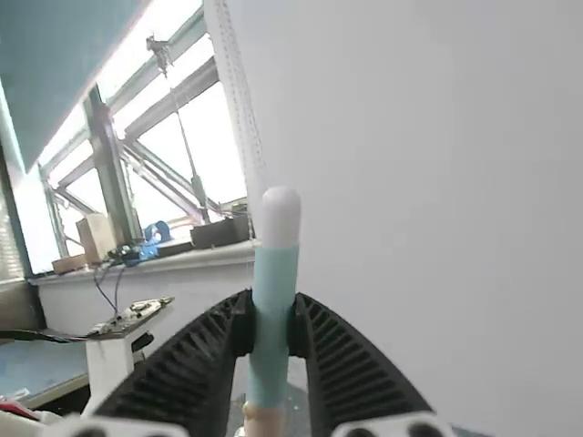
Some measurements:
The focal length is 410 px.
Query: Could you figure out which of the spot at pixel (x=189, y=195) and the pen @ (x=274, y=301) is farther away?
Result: The spot at pixel (x=189, y=195).
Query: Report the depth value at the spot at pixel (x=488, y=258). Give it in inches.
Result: 17.3 in.
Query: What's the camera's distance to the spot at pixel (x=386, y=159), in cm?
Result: 49.9 cm.
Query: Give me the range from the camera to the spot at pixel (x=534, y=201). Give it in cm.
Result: 40.1 cm.
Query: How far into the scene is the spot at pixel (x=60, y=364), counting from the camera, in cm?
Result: 120.1 cm.
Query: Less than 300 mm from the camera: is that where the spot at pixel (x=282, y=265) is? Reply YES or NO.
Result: YES.
